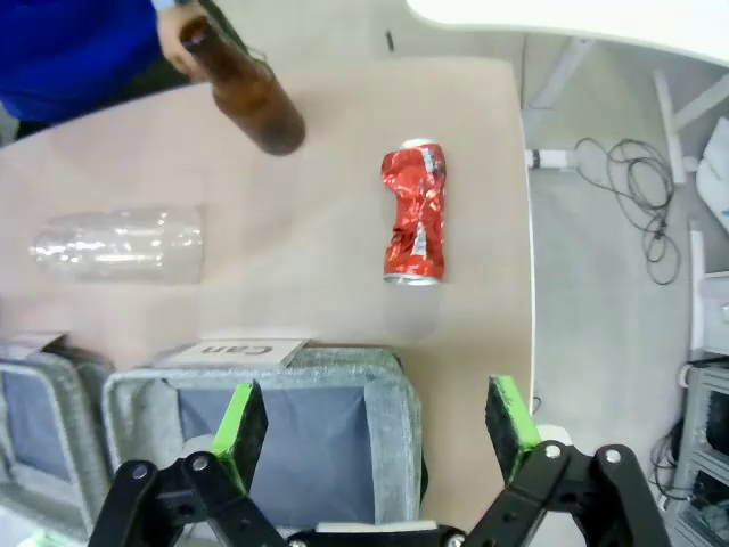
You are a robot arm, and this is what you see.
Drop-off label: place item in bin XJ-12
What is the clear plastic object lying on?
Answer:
It is lying on the beige table.
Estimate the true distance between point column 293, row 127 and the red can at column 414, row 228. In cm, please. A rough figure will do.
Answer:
15
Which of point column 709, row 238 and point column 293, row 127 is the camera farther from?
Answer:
point column 709, row 238
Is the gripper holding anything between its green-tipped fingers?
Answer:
No, the gripper's fingers are open and not holding anything.
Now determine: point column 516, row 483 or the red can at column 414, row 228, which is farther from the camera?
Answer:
red can at column 414, row 228
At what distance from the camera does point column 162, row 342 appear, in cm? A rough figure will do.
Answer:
41
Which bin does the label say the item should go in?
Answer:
Bin XJ-12
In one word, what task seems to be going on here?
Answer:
Sorting
